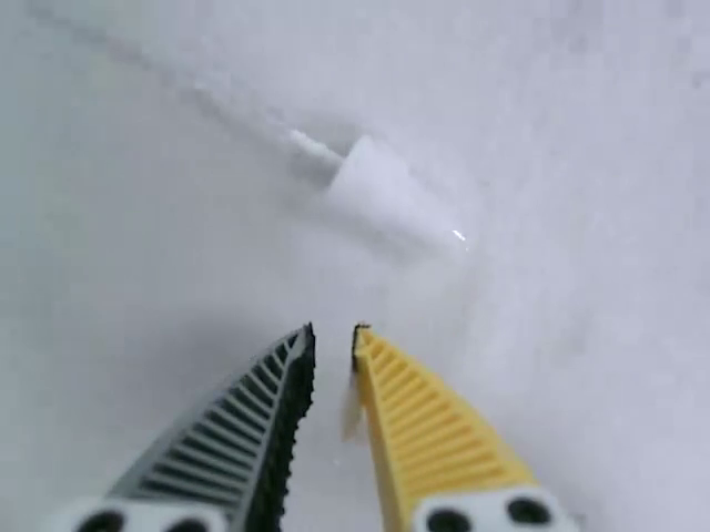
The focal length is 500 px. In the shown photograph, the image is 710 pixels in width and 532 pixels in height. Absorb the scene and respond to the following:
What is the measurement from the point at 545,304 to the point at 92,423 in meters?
0.171

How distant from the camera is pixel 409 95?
153 millimetres

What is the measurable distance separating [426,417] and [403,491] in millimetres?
18

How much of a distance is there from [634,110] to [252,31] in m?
0.114

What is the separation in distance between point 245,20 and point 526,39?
0.082m

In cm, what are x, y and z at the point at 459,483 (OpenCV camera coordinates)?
(1.7, 3.7, 8.6)

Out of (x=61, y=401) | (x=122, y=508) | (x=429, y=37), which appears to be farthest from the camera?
(x=61, y=401)

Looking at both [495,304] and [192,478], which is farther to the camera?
[495,304]

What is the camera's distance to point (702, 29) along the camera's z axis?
0.137 m

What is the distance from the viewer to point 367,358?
120 mm

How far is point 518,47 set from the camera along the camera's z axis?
0.145 metres

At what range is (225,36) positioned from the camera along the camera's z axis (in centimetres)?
15.1

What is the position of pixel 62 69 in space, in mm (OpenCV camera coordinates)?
(-94, -63, 159)

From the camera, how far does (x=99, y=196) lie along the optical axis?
168mm

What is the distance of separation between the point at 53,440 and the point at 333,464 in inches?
4.40

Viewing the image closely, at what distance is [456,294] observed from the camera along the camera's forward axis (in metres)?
0.160

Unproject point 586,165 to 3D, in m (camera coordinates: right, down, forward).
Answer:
(0.068, -0.030, 0.150)

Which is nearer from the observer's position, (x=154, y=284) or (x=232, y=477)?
(x=232, y=477)

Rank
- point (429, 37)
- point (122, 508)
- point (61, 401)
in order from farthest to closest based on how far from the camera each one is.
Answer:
1. point (61, 401)
2. point (429, 37)
3. point (122, 508)

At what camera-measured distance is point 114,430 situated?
191mm

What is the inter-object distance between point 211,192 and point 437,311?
8.3cm

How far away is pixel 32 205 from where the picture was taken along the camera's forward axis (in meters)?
0.172

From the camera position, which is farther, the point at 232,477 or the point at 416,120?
the point at 416,120
